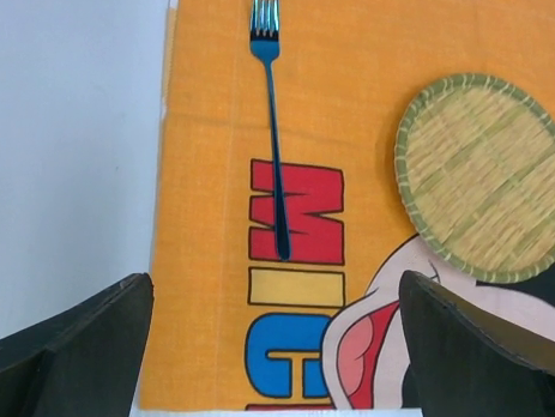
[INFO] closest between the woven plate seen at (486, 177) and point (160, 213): Point (160, 213).
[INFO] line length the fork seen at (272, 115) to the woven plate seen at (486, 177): 19 centimeters.
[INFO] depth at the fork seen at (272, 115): 36 centimeters.
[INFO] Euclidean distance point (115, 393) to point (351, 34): 36 centimeters.
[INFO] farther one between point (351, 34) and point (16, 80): Point (351, 34).
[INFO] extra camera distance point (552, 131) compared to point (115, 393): 31 centimeters.
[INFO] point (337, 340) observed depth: 34 centimeters.
